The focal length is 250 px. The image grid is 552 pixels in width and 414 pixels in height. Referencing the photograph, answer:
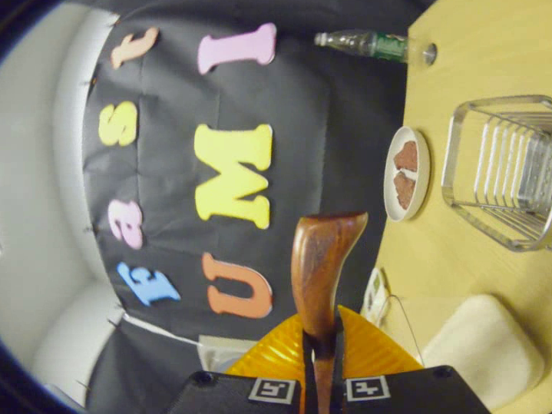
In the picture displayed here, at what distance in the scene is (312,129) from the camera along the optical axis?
66.9 cm

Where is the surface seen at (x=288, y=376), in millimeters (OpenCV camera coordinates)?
(1, 71, 71)

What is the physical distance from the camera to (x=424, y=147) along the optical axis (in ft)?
1.163

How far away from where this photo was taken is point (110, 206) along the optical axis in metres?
0.979

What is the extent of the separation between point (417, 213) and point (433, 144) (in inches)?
6.09

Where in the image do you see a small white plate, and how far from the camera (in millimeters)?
(407, 173), 462 millimeters

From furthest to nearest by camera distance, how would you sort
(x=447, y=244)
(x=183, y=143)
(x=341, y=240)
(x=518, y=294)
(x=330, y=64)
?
(x=183, y=143) > (x=330, y=64) > (x=447, y=244) > (x=518, y=294) > (x=341, y=240)

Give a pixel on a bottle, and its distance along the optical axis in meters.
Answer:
(368, 43), 0.318 meters

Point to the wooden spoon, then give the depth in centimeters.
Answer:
(322, 275), 9.4 centimeters

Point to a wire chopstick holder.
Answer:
(537,170)

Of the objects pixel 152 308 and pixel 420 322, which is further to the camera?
pixel 152 308

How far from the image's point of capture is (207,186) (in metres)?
0.840

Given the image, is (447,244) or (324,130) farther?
(324,130)

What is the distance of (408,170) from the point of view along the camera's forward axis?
1.485 feet

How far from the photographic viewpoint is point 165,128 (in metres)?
0.811

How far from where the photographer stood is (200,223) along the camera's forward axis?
88.3 cm

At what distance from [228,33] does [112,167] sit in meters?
0.787

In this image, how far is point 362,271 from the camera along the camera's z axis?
0.744 m

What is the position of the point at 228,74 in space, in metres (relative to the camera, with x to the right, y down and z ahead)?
(-0.171, -0.472, 0.673)

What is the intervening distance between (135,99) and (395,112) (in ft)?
3.173

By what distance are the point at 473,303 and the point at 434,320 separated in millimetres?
126
